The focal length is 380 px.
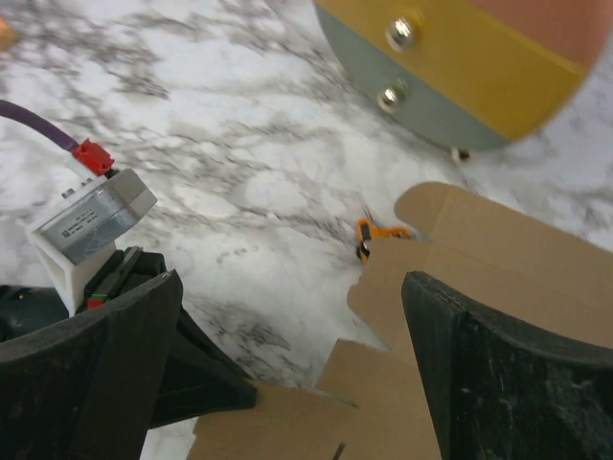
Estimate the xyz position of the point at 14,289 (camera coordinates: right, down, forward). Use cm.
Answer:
(-17.4, 3.4, 22.1)

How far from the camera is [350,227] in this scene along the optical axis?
373 mm

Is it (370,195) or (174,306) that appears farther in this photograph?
(370,195)

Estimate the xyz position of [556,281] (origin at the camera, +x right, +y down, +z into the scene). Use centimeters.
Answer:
(18.3, 3.7, 27.6)

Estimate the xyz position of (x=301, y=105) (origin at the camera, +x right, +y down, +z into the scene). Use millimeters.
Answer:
(-8, -138, 413)

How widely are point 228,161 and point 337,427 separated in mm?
275

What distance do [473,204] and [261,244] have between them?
0.648ft

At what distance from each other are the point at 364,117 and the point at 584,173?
0.739 ft

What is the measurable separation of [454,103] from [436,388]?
24.1 centimetres

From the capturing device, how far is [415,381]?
260 mm

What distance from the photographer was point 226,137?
16.16 inches

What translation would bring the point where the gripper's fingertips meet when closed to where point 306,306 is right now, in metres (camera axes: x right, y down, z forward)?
(0.005, 0.052, 0.208)

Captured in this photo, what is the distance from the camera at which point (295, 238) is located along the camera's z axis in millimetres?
375

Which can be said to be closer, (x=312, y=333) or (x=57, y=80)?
(x=312, y=333)

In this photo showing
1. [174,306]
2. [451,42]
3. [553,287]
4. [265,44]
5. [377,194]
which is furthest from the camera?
[265,44]

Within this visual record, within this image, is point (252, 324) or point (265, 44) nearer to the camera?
point (252, 324)

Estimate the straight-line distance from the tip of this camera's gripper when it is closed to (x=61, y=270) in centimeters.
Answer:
11.7

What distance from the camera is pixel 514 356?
0.237 feet

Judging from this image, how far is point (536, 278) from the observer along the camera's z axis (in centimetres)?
27.6

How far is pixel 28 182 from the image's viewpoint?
0.417m

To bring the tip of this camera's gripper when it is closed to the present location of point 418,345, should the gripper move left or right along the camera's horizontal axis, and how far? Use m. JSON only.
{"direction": "right", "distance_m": 0.046}

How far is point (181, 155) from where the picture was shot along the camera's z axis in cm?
41.0

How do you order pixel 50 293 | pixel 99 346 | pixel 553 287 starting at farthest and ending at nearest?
pixel 553 287, pixel 50 293, pixel 99 346

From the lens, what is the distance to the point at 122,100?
435 millimetres

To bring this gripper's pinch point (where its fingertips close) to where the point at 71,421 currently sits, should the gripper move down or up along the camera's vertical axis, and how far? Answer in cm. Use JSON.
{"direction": "down", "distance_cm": 2.2}

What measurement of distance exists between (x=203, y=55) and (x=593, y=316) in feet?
1.514

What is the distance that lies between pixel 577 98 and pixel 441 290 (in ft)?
1.297
